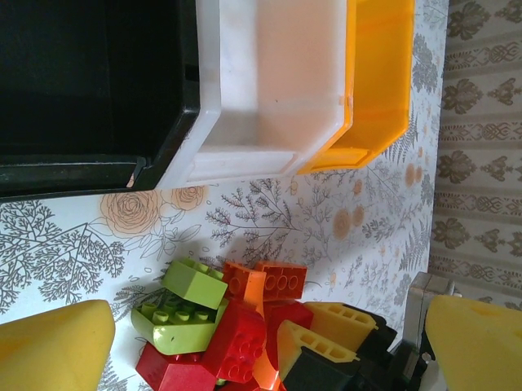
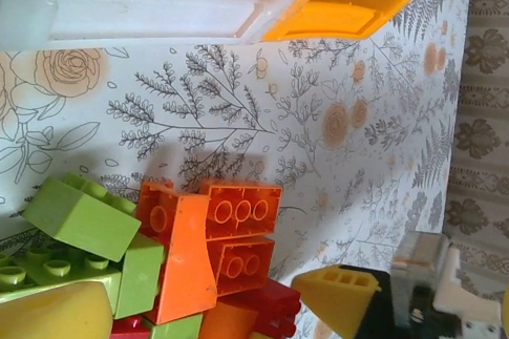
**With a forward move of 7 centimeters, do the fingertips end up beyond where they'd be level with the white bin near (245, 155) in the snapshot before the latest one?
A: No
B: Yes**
A

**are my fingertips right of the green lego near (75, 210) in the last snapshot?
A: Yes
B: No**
A

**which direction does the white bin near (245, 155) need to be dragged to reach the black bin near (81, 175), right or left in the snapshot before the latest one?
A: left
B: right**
A

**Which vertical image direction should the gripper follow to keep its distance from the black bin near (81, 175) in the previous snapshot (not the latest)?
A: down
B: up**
A

